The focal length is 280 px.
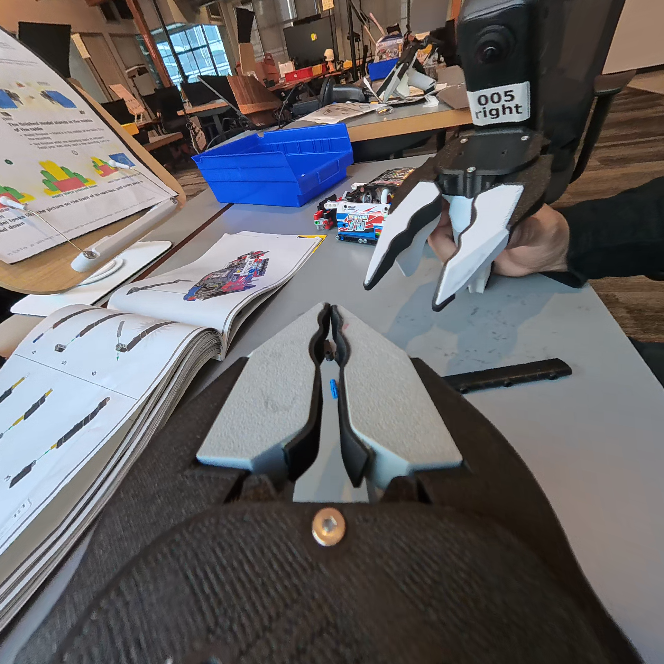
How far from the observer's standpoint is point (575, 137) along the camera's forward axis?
1.037 metres

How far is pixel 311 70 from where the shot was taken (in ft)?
14.544

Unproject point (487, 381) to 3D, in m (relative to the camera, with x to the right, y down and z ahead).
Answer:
(0.116, 0.037, 0.207)

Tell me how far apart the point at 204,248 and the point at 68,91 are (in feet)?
0.941

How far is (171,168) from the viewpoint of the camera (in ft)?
13.390

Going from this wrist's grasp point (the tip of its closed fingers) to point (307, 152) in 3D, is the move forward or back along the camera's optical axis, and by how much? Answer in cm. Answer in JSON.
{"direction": "forward", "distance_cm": 53.1}

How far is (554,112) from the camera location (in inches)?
40.49

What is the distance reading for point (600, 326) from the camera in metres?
0.231

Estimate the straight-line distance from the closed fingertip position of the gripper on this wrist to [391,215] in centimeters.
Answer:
10.8

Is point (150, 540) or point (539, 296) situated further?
point (539, 296)

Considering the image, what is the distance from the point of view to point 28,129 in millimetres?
361

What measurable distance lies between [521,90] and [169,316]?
0.354 metres

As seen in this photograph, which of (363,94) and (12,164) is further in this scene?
(363,94)

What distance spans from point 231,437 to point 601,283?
166.9 cm

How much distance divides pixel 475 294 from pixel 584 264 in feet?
0.323

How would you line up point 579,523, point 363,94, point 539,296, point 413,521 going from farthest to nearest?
1. point 363,94
2. point 539,296
3. point 579,523
4. point 413,521

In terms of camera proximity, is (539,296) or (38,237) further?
(38,237)

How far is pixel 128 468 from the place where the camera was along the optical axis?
0.200m

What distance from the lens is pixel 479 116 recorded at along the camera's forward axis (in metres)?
0.214

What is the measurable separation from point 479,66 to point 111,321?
362 millimetres

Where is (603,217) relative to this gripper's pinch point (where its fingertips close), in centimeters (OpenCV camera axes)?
(24.4, -8.8, 9.8)

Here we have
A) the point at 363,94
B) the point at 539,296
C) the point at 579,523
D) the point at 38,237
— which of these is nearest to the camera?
the point at 579,523

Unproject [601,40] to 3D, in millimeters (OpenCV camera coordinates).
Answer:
(919, -991, 949)

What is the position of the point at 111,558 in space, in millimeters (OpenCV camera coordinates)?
(-39, 40, 49)

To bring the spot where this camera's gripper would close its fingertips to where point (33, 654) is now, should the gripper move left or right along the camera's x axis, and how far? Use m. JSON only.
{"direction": "left", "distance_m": 0.043}

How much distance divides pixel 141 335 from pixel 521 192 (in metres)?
0.317

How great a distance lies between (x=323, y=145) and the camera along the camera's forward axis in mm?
651
